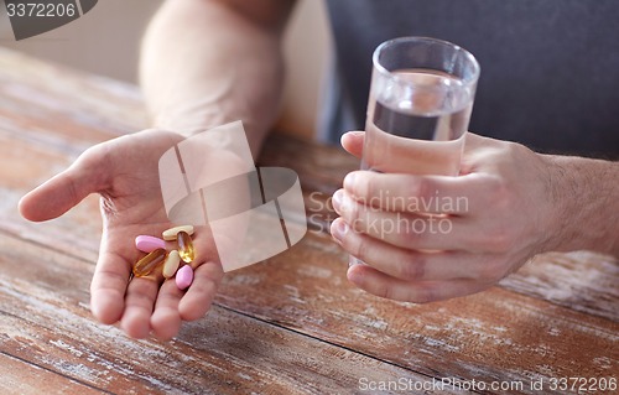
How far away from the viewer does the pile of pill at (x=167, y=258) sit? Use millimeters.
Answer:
Estimated at 718 mm.
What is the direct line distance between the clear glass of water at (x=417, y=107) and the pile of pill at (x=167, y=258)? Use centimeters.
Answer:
roughly 19.4 cm
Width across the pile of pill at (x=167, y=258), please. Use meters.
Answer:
The pile of pill at (x=167, y=258): about 0.039 m.
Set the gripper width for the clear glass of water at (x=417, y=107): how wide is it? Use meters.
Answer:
0.057 m
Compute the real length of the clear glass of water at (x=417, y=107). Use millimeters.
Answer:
Best guess, 133 mm.
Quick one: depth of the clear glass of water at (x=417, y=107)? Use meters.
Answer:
It's 0.634 m away.
